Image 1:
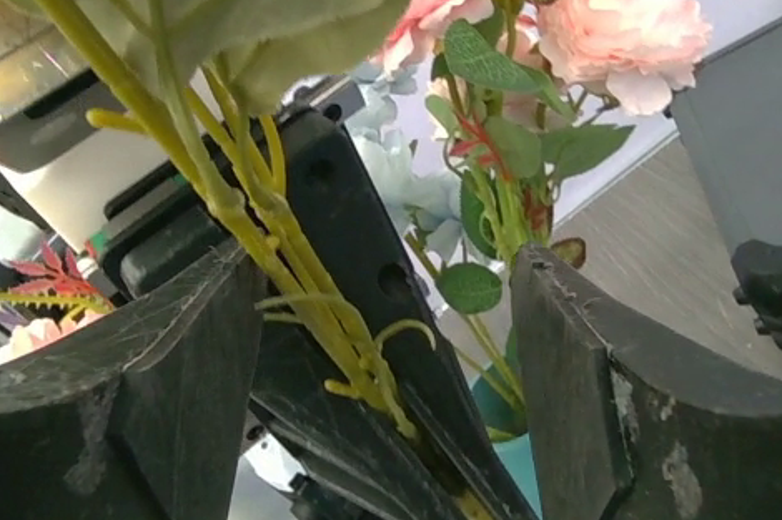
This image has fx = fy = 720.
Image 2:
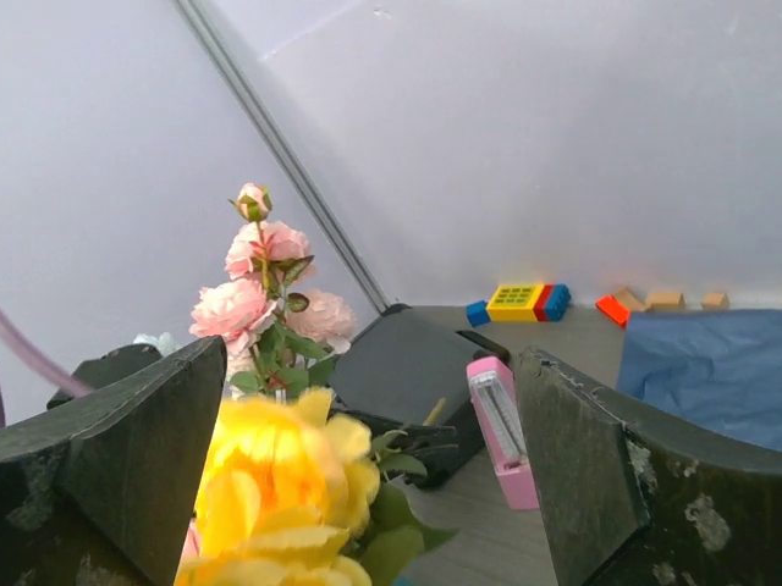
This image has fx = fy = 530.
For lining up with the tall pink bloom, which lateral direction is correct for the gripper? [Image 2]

Left.

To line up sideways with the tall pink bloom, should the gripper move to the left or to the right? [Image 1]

Right.

